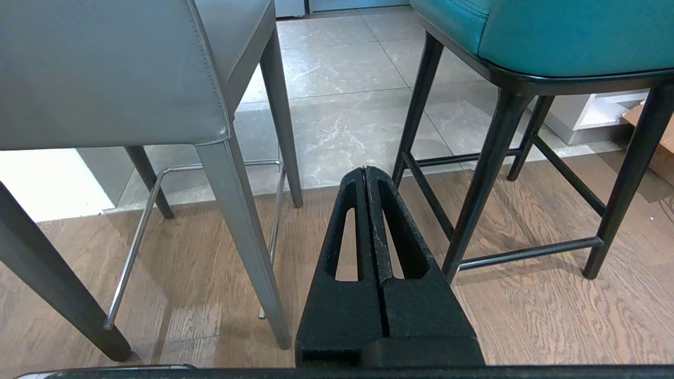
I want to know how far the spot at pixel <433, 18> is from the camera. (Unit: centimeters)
About 57.8 cm

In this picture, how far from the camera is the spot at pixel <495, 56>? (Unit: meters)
About 0.454 m

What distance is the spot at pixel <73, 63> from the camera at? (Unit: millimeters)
About 307 mm

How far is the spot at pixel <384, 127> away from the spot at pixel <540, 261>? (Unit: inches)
About 28.8 in

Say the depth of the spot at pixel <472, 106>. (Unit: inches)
About 57.2 in

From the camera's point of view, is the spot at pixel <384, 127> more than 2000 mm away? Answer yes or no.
No

